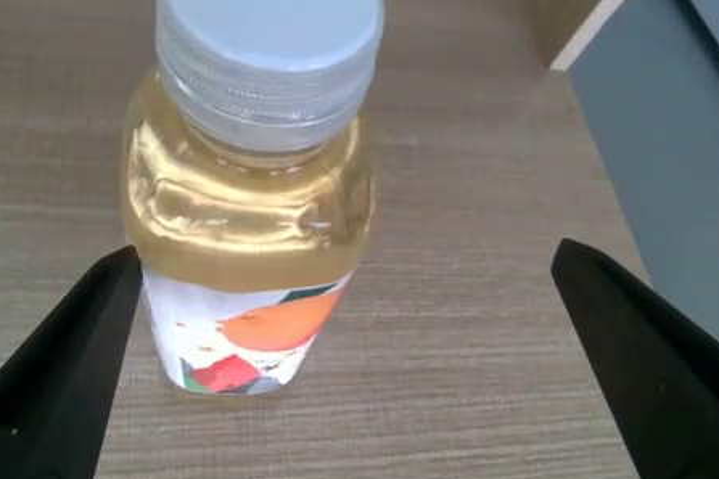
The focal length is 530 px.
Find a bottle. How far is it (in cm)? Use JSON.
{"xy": [250, 209], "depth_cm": 11.0}
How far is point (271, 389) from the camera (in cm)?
23.7
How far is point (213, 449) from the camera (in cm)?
23.2
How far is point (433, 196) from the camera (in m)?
0.313
